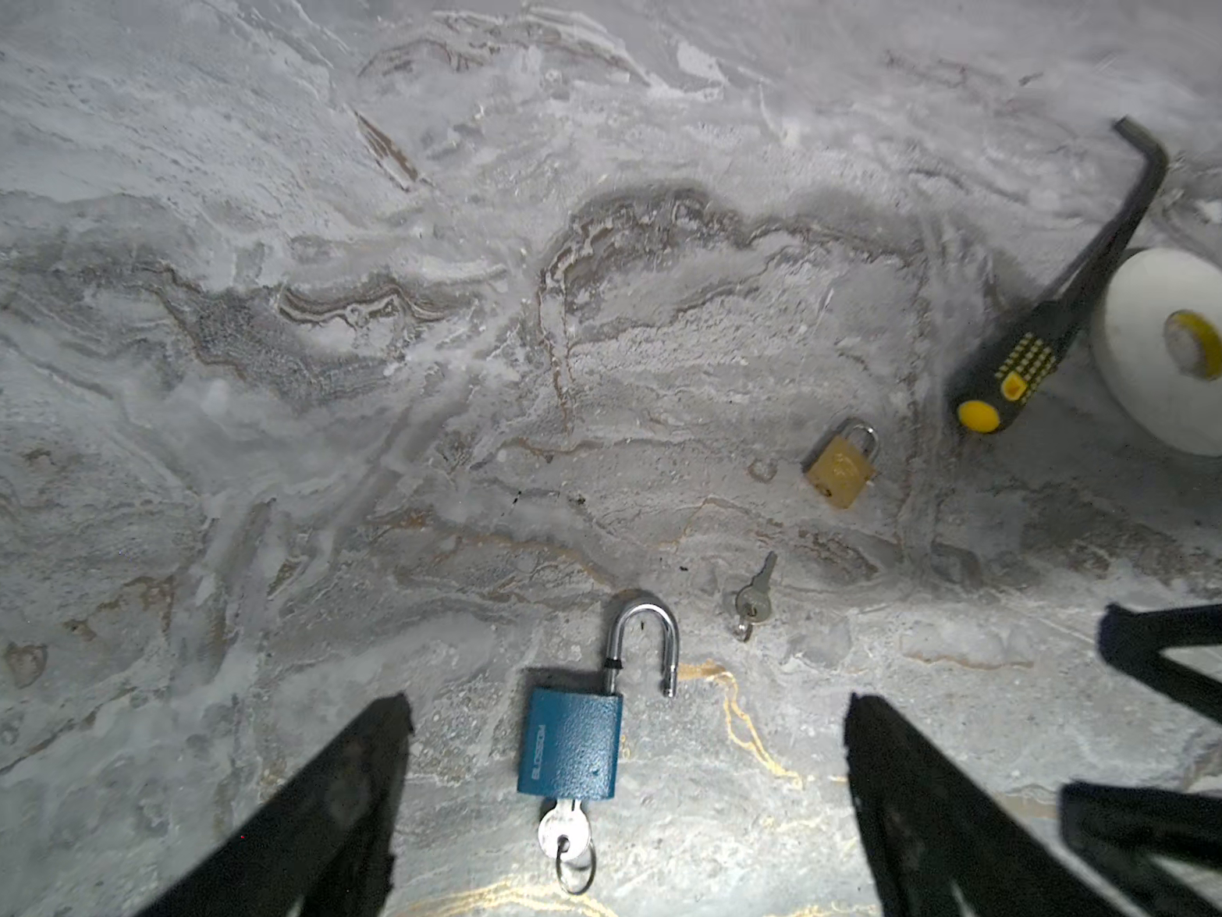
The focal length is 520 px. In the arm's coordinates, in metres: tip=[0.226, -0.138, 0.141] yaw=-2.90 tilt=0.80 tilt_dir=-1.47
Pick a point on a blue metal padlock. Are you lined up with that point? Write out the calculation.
Blue metal padlock: at (571, 743)
Going straight down, the gripper lands at: (581, 676)
Gap right in the picture ≈ -0.004 m
Gap up in the picture ≈ -0.022 m
Picture right, in the arm's axes = (cos(yaw), sin(yaw)) = (cos(-2.90), sin(-2.90)) = (-0.971, -0.239)
Picture up, in the arm's axes = (-sin(yaw), cos(yaw)) = (0.239, -0.971)
Move = gap right × picture right + gap up × picture up = -0.004 × (-0.971, -0.239) + (-0.022) × (0.239, -0.971) = (-0.001, 0.022) m
Goal = tip + move = (0.226, -0.138) + (-0.001, 0.022) = (0.225, -0.116) m
Length of the move = √((-0.001)² + 0.022²) = 0.022 m
Lined up (within 0.02 m)? 0.022 ≥ 0.02, so no
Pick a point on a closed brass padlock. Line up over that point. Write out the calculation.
Closed brass padlock: at (840, 466)
Going straight down, the gripper lands at: (581, 676)
Gap right in the picture ≈ 0.121 m
Gap up in the picture ≈ 0.086 m
Picture right, in the arm's axes = (cos(yaw), sin(yaw)) = (cos(-2.90), sin(-2.90)) = (-0.971, -0.239)
Picture up, in the arm's axes = (-sin(yaw), cos(yaw)) = (0.239, -0.971)
Move = gap right × picture right + gap up × picture up = 0.121 × (-0.971, -0.239) + 0.086 × (0.239, -0.971) = (-0.097, -0.112) m
Goal = tip + move = (0.226, -0.138) + (-0.097, -0.112) = (0.129, -0.250) m
Length of the move = √((-0.097)² + (-0.112)²) = 0.148 m
Lined up already (within 0.02 m)? 0.148 ≥ 0.02, so no
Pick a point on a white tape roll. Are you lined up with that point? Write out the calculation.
White tape roll: at (1188, 349)
Going straight down, the gripper lands at: (581, 676)
Gap right in the picture ≈ 0.350 m
Gap up in the picture ≈ 0.160 m
Picture right, in the arm's axes = (cos(yaw), sin(yaw)) = (cos(-2.90), sin(-2.90)) = (-0.971, -0.239)
Picture up, in the arm's axes = (-sin(yaw), cos(yaw)) = (0.239, -0.971)
Move = gap right × picture right + gap up × picture up = 0.350 × (-0.971, -0.239) + 0.160 × (0.239, -0.971) = (-0.302, -0.239) m
Goal = tip + move = (0.226, -0.138) + (-0.302, -0.239) = (-0.076, -0.377) m
Length of the move = √((-0.302)² + (-0.239)²) = 0.385 m
Lined up (within 0.02 m)? 0.385 ≥ 0.02, so no
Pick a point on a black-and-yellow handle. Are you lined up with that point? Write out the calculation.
Black-and-yellow handle: at (1031, 364)
Going straight down, the gripper lands at: (581, 676)
Gap right in the picture ≈ 0.220 m
Gap up in the picture ≈ 0.133 m
Picture right, in the arm's axes = (cos(yaw), sin(yaw)) = (cos(-2.90), sin(-2.90)) = (-0.971, -0.239)
Picture up, in the arm's axes = (-sin(yaw), cos(yaw)) = (0.239, -0.971)
Move = gap right × picture right + gap up × picture up = 0.220 × (-0.971, -0.239) + 0.133 × (0.239, -0.971) = (-0.182, -0.182) m
Goal = tip + move = (0.226, -0.138) + (-0.182, -0.182) = (0.044, -0.320) m
Length of the move = √((-0.182)² + (-0.182)²) = 0.257 m
Lined up (within 0.02 m)? 0.257 ≥ 0.02, so no
